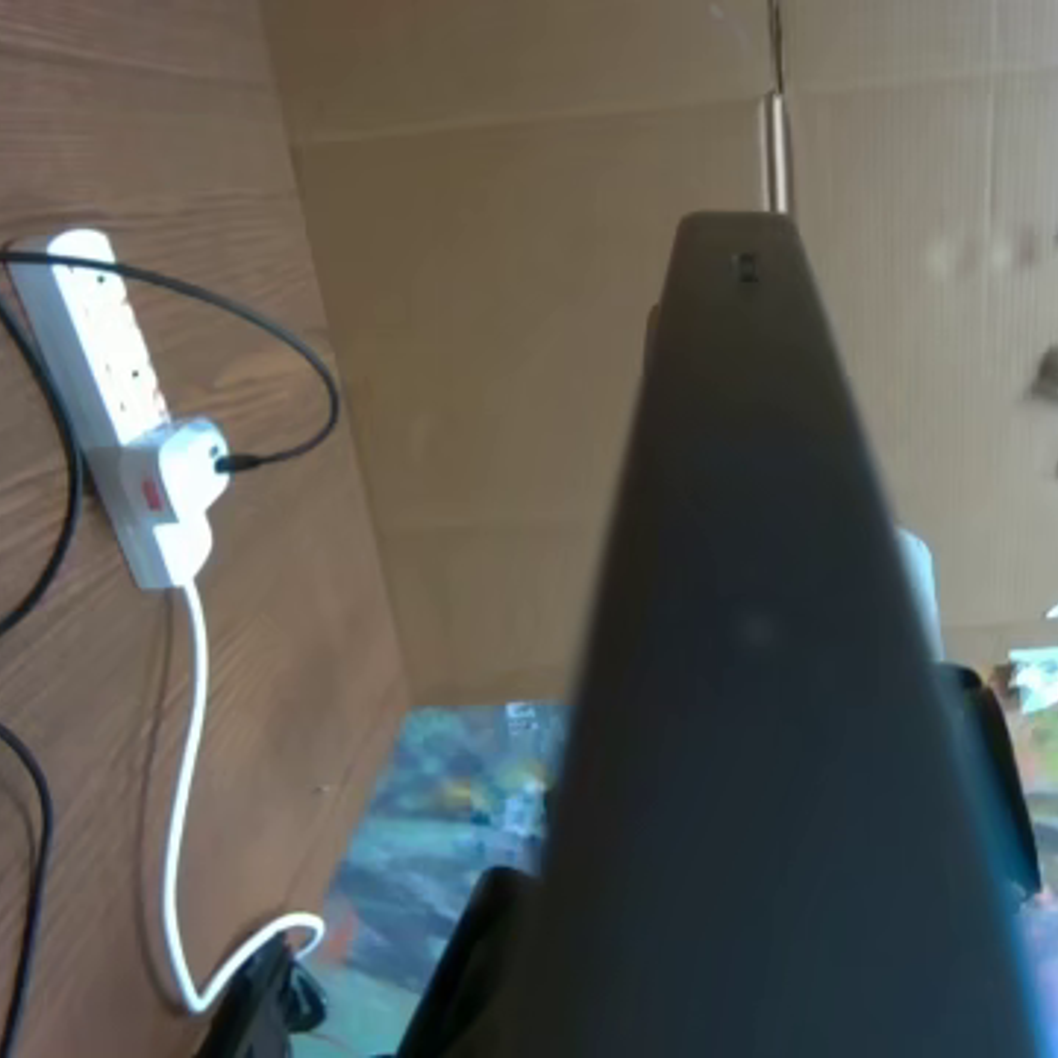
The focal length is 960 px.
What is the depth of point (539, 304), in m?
0.913
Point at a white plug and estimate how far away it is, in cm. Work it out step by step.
Position in the image: (151, 454)
Opposite edges: (77, 267), (202, 565)
Size in pixels = sqrt((202 - 77)**2 + (565 - 267)**2) = 323 px
Actual size ~ 18.4 cm
Depth = focal length * actual size / size in pixels = 960 * 18.4 / 323 = 54.7 cm
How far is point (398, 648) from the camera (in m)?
1.037
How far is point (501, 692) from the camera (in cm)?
108.1
